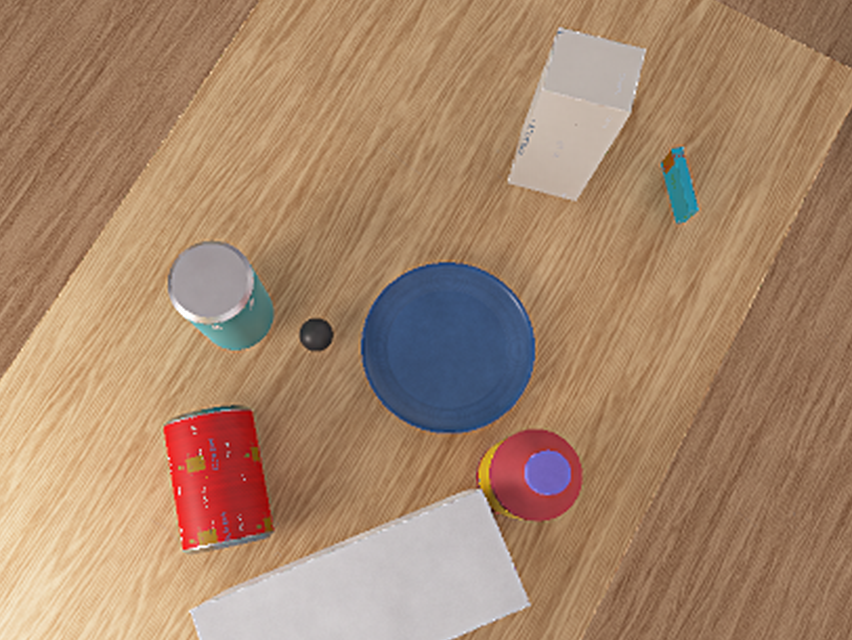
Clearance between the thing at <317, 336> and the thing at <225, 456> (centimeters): 7.2 cm
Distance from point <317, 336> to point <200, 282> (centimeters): 12.6 cm
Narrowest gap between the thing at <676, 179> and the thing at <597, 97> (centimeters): 6.8 cm
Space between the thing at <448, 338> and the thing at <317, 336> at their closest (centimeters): 2.5 cm
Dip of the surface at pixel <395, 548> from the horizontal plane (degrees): 0 degrees
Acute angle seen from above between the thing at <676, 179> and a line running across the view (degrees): 80 degrees
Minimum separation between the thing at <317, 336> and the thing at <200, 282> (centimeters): 2.8 cm
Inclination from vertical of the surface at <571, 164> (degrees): 0 degrees
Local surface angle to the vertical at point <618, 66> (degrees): 90 degrees
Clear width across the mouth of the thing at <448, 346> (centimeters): 15.1 cm
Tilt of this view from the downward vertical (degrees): 13 degrees
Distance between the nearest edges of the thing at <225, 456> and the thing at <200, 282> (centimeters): 5.5 cm
